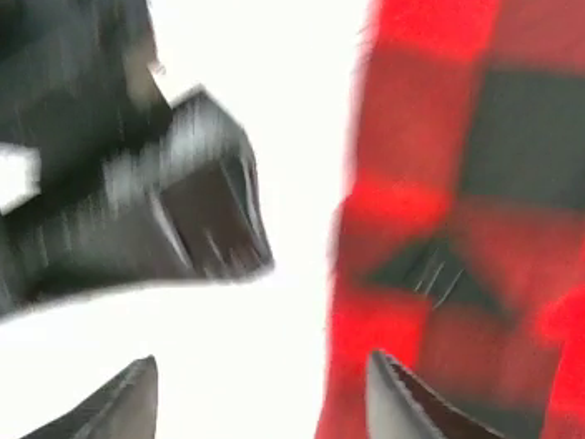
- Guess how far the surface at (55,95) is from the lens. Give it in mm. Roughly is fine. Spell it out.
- one hundred twenty-five millimetres
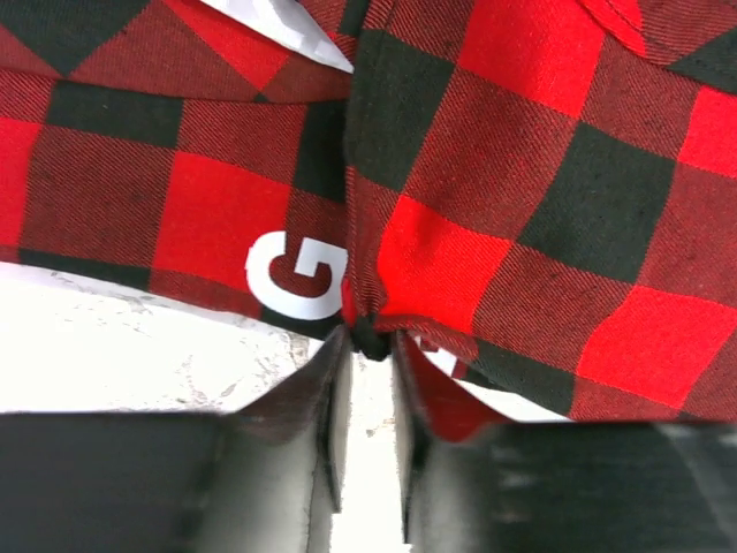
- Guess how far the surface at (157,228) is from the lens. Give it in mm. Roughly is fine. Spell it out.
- one hundred forty-five millimetres
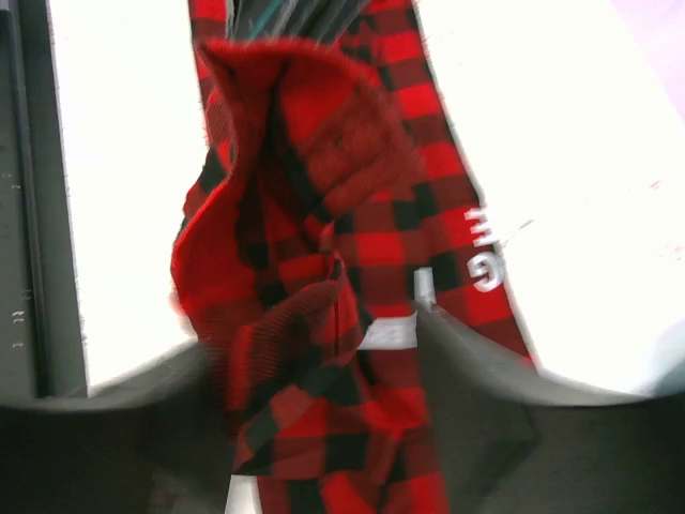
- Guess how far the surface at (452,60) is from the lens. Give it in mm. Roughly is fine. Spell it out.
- five hundred three millimetres
